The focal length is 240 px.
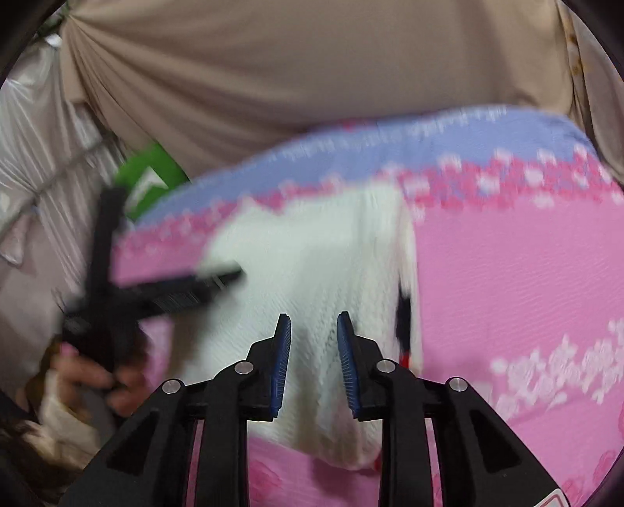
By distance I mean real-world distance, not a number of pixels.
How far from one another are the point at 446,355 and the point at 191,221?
0.546 metres

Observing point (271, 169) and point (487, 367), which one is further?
point (271, 169)

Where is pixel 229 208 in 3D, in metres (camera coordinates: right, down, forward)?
(-0.169, -0.109, 0.467)

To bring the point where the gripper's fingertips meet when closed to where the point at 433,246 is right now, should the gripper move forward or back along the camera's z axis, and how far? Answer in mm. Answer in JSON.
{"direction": "forward", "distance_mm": 96}

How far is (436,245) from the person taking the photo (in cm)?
22.5

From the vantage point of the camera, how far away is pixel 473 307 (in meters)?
0.168

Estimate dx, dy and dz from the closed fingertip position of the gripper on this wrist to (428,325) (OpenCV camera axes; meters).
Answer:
(0.094, 0.015, 0.048)

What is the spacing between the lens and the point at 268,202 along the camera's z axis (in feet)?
1.384

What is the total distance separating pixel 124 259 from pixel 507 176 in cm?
93.4

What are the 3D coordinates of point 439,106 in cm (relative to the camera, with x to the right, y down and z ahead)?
(27.9, -34.1, 39.3)

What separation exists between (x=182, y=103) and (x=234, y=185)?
0.357 m

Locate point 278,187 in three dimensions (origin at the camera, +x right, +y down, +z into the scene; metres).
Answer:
(-0.065, -0.142, 0.444)

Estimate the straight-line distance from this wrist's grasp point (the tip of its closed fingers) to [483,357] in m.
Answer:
0.133

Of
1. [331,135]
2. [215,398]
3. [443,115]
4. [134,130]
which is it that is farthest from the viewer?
[134,130]

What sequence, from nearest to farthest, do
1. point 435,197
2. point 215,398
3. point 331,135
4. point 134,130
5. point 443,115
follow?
1. point 215,398
2. point 435,197
3. point 443,115
4. point 331,135
5. point 134,130

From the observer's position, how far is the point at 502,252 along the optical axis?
18.4 cm

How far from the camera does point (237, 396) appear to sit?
0.210 feet

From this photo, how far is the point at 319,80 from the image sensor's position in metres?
0.420

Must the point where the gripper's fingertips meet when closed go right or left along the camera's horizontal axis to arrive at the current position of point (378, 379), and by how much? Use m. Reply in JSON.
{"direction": "right", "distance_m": 0.021}

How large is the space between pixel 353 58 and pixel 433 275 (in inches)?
18.05

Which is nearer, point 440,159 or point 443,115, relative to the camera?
point 440,159

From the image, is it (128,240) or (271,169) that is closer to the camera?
(271,169)

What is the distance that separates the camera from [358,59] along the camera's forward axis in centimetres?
35.9

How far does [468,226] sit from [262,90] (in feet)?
1.730

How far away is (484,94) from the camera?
327 mm

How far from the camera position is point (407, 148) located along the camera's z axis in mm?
363

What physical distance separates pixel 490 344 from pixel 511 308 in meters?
0.040
